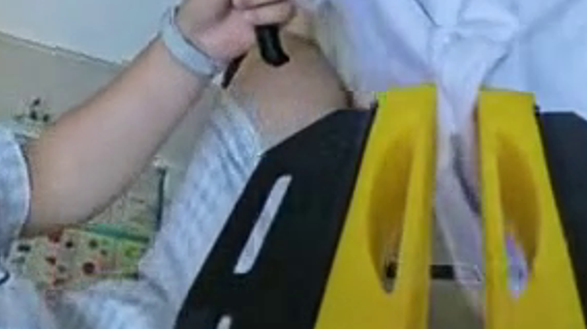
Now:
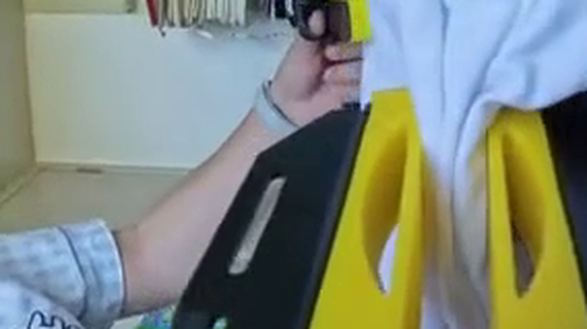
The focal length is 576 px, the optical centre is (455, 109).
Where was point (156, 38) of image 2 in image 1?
out of view
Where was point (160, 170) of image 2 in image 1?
out of view
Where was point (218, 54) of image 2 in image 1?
out of view
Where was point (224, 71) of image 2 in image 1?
out of view
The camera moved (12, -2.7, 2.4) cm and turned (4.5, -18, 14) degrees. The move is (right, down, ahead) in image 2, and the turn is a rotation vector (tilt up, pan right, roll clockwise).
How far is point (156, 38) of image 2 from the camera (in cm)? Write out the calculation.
Match in image 1: out of view, so can't triangulate
Depth: about 245.6 cm
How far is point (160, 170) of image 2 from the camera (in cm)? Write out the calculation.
Match in image 1: out of view, so can't triangulate
Depth: about 262.4 cm
